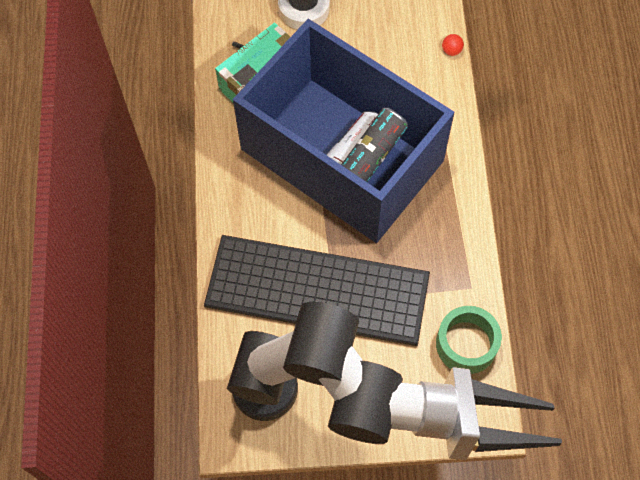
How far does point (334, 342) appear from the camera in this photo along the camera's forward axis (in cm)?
130.6

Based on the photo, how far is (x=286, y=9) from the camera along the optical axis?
6.205 ft

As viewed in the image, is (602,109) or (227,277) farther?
(602,109)

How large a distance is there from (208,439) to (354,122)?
0.618 m

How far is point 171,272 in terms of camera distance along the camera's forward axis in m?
2.644

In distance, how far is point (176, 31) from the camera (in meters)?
2.941

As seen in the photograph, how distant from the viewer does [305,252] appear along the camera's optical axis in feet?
5.642

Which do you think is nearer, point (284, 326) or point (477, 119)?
point (284, 326)

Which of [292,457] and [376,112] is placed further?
[376,112]

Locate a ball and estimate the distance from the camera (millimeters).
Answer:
(452, 44), 1856 millimeters

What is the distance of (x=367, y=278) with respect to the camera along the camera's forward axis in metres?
1.697

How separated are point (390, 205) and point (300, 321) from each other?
38.9 cm

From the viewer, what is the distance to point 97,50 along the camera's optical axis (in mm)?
2039

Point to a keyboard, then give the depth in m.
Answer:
(317, 277), 1.698 m

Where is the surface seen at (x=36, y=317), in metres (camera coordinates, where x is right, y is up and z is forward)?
(-0.416, -0.114, 1.499)

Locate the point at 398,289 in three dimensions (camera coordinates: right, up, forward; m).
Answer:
(0.130, -0.082, 1.692)

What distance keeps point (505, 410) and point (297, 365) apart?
471 mm

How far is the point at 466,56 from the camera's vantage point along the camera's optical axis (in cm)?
188.9

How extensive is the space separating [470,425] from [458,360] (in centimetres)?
29.6
